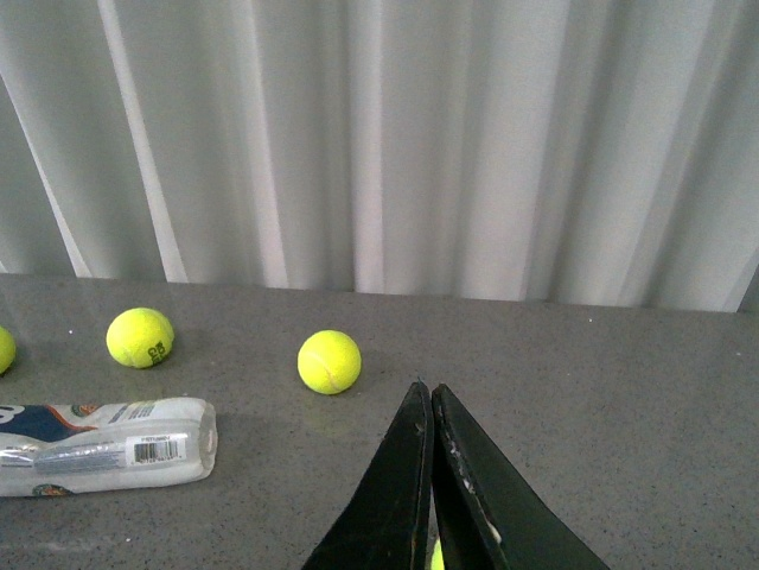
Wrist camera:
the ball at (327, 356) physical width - 6.5 cm.
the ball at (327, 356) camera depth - 48.7 cm.
